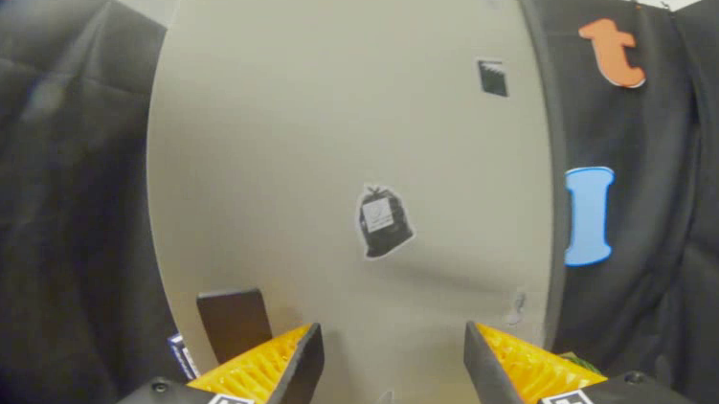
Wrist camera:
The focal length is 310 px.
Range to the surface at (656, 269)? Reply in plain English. Looks like 598mm.
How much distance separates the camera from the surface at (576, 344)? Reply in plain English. Approximately 718mm.
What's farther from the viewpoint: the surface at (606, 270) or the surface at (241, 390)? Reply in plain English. The surface at (606, 270), by depth.
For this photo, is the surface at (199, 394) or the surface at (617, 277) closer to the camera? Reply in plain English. The surface at (199, 394) is closest.
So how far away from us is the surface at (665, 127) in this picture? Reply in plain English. 530mm.
